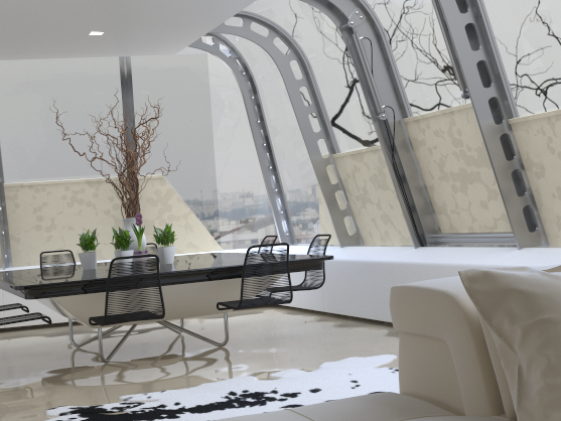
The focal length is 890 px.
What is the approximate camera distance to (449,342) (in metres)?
2.85

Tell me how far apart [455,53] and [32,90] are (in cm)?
568

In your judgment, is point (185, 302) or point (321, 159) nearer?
point (185, 302)

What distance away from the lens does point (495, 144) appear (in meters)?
6.78

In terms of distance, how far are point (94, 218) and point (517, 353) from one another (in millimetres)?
9012

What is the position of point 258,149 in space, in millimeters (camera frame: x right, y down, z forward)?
(-267, -747, 10979)

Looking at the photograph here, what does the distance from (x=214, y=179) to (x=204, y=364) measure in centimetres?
447

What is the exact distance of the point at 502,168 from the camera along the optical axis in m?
6.79

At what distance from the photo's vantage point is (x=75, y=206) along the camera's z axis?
1097 cm

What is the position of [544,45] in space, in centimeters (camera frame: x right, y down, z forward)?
(188, -118, 625)

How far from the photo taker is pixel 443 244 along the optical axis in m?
8.08

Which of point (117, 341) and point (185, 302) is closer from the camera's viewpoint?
point (185, 302)

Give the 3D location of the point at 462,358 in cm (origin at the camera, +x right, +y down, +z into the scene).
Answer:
(57, 46, 278)

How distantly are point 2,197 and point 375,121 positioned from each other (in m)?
5.00

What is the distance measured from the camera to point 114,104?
1079cm

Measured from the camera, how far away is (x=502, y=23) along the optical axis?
6570 mm

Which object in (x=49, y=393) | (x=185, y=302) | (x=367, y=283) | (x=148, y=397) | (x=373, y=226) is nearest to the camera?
(x=148, y=397)

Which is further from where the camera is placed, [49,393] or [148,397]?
[49,393]

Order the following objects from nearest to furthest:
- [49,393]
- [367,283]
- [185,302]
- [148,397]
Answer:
1. [148,397]
2. [49,393]
3. [185,302]
4. [367,283]

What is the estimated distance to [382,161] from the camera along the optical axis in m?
8.73

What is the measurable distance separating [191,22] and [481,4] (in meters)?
2.70

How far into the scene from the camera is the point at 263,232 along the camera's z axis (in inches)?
454

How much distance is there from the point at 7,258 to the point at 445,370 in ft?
29.5
